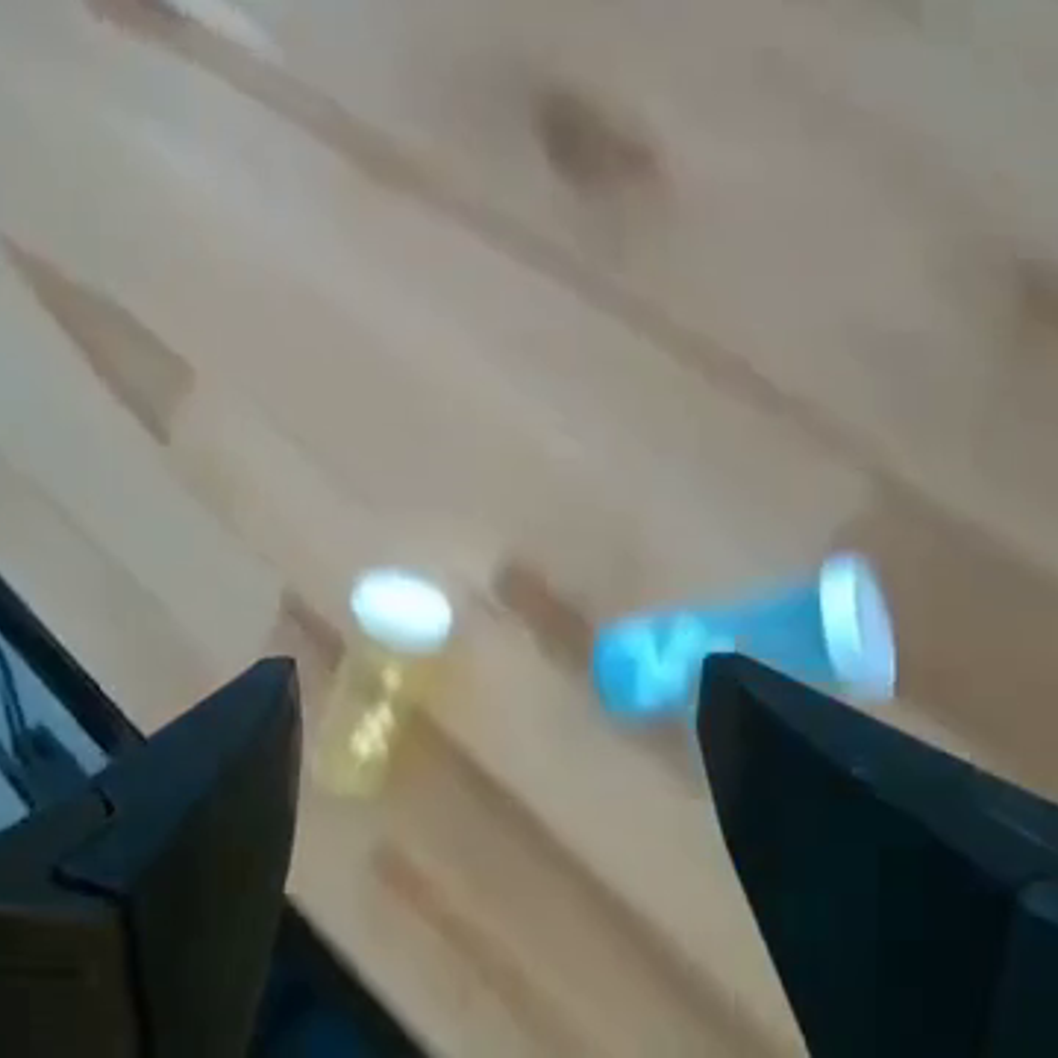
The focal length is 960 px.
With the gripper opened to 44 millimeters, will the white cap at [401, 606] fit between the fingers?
Yep

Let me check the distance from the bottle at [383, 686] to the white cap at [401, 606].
About 36 millimeters

